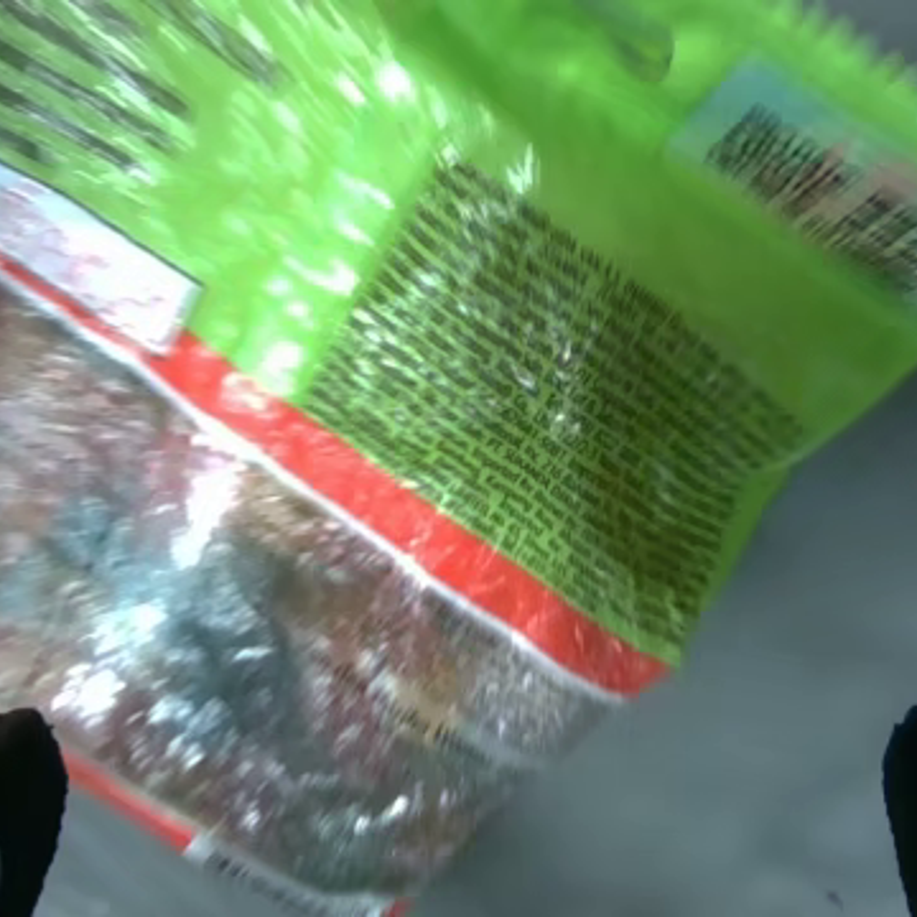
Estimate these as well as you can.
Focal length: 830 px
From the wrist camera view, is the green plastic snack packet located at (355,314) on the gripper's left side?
yes
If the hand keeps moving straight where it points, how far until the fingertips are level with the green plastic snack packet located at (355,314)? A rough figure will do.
About 3 centimeters, forward only.
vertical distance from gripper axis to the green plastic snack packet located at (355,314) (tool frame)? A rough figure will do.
About 4 centimeters up.
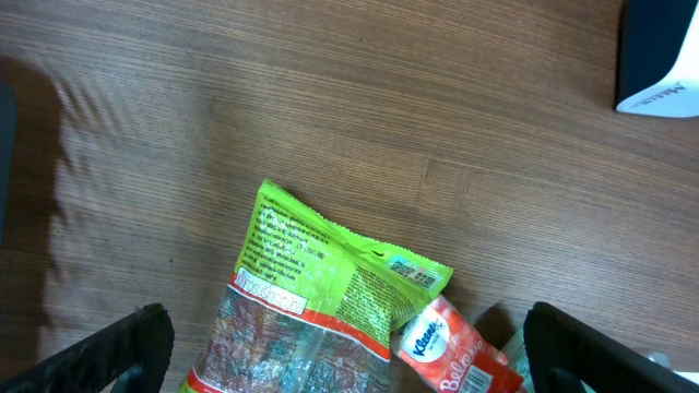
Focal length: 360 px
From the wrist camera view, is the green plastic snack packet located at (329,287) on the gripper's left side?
yes
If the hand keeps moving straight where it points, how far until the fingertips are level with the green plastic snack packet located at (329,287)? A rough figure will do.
About 10 centimeters, forward only.
